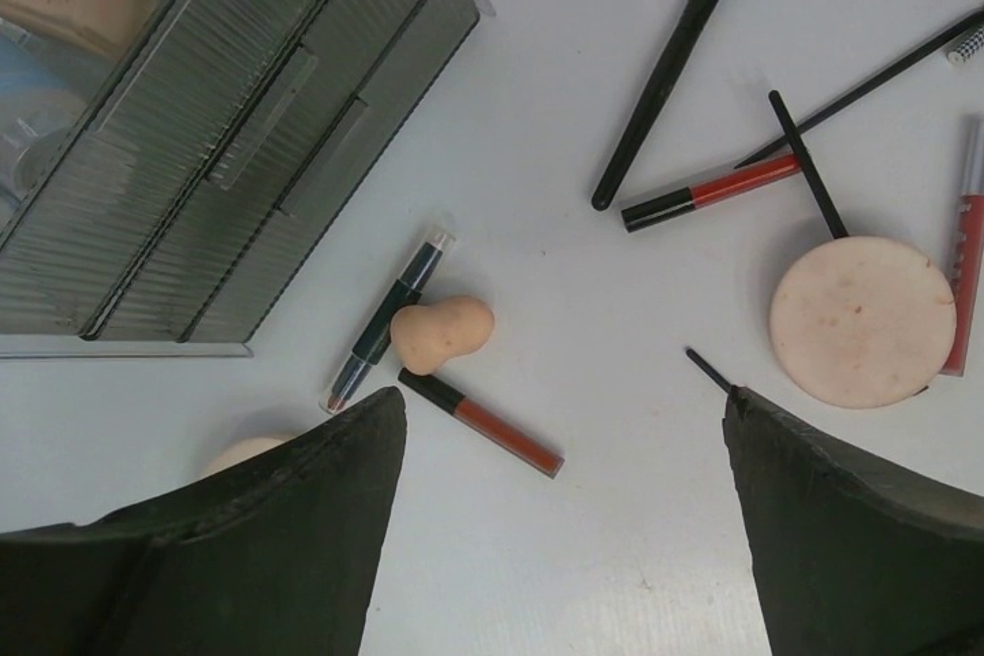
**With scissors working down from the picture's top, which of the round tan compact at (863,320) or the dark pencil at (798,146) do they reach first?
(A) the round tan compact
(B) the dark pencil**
B

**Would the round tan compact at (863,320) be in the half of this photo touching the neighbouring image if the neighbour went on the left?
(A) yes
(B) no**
B

